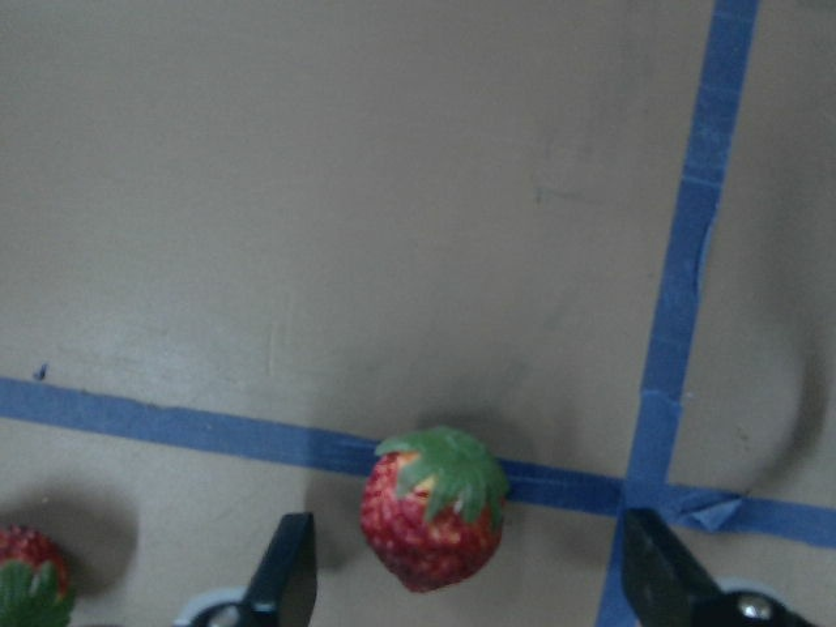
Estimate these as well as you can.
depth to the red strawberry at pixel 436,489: 12.2 centimetres
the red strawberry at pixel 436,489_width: 2.9 centimetres
